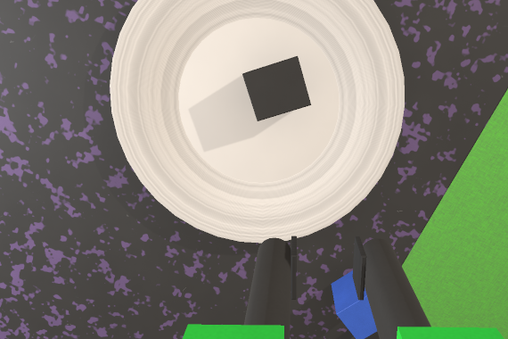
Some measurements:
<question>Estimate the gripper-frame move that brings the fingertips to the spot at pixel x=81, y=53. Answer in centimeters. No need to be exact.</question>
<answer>left: 20 cm, up: 6 cm and forward: 26 cm</answer>
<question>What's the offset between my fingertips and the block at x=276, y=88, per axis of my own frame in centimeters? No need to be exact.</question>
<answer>left: 3 cm, up: 4 cm and forward: 22 cm</answer>
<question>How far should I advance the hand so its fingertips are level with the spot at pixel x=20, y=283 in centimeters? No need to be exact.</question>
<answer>26 cm</answer>
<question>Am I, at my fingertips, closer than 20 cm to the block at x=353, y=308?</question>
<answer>no</answer>
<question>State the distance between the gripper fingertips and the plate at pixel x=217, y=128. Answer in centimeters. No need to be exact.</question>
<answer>27 cm</answer>
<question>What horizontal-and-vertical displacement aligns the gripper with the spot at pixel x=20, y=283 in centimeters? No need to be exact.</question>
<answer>left: 29 cm and down: 16 cm</answer>
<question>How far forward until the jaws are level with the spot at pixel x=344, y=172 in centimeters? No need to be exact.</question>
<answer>25 cm</answer>
